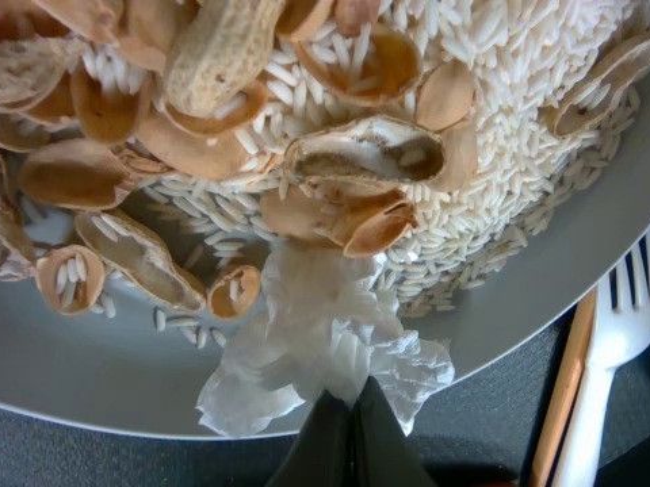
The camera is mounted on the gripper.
Guess how far the spot at pixel <577, 29> is from the lens. 8.2 cm
Need to know how much deeper the spot at pixel <410, 299> is than the spot at pixel <27, 407>. 3.1 cm
The spot at pixel <420, 368> or the spot at pixel <267, 118>: which one is farther away from the camera? the spot at pixel <420, 368>
Is it the case that the spot at pixel <41, 100> is closer to the camera than the spot at pixel <413, 388>? (yes/no) yes
If you measured straight from the spot at pixel <267, 118> to the spot at pixel <410, 299> with a ruler, what would you get? 6.9 cm
In three-dimensional space, how far apart are the spot at pixel <413, 388> and the spot at pixel <27, 407>? 7.9 cm
